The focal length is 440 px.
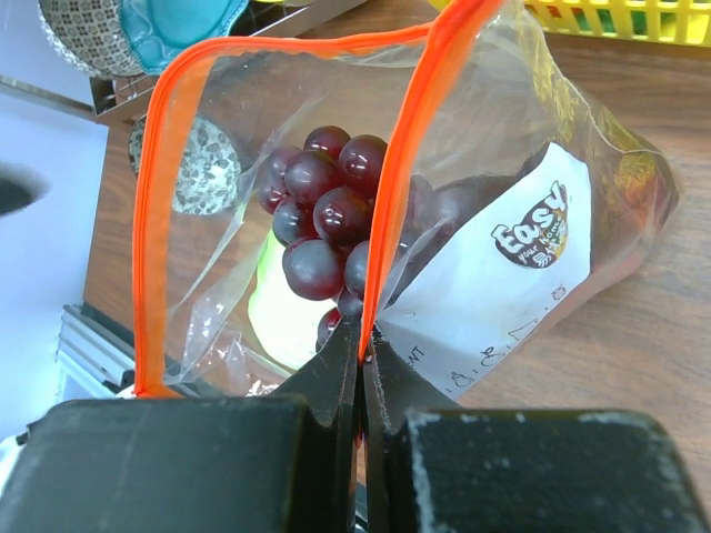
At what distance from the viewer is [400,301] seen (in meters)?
0.125

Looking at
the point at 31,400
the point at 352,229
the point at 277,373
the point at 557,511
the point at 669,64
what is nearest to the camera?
the point at 557,511

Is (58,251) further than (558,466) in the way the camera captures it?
Yes

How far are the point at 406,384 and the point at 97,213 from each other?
698mm

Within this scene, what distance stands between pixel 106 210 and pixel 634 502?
2.391 feet

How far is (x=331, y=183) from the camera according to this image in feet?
0.503

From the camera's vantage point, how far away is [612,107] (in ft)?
0.961

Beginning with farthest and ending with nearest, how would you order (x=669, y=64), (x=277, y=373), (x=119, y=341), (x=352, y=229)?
(x=119, y=341)
(x=669, y=64)
(x=277, y=373)
(x=352, y=229)

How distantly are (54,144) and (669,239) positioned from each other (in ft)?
2.356

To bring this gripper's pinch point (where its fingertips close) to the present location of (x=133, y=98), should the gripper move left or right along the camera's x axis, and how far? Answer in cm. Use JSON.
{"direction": "left", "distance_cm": 26.2}

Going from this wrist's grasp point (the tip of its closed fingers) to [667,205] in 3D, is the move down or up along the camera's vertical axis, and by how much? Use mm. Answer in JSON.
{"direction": "up", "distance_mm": 61}

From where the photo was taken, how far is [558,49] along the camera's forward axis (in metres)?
0.311

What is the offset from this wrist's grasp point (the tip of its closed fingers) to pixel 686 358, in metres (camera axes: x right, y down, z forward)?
(0.205, 0.036, 0.124)

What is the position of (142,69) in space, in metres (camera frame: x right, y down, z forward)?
(-0.237, -0.218, 0.462)

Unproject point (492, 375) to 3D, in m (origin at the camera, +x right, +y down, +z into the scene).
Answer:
(0.100, 0.080, 0.339)

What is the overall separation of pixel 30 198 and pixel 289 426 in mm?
174

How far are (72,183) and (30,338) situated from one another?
24.4cm

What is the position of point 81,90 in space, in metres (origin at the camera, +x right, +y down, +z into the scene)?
(-0.327, -0.212, 0.500)

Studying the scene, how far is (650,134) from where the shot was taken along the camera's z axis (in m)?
0.282

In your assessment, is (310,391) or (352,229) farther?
(352,229)

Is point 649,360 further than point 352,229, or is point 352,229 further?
point 649,360

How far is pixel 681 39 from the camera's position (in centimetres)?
25.7

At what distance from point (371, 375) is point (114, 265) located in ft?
2.092

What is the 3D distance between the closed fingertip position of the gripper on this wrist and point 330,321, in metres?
0.019

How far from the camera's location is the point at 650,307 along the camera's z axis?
0.283 meters

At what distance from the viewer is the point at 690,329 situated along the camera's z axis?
0.272 metres

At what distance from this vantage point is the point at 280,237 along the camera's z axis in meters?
0.165
